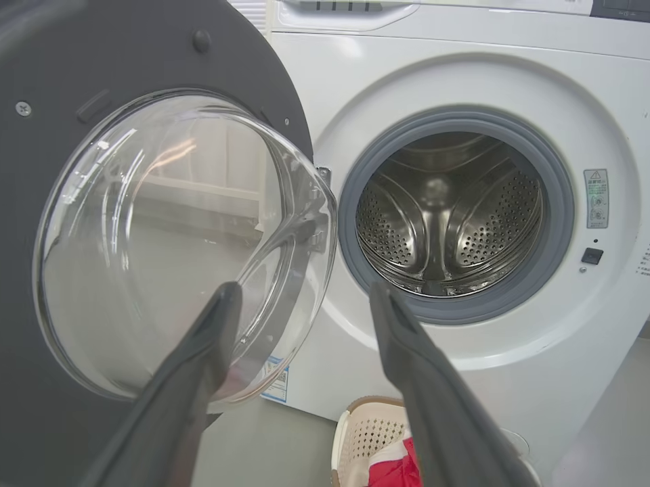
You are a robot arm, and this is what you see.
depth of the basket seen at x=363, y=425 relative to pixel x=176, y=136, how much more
approx. 361 mm

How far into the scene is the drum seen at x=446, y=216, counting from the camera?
approx. 838 mm

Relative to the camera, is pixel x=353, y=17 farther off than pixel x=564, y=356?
no

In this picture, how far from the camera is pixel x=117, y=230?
approx. 207 mm

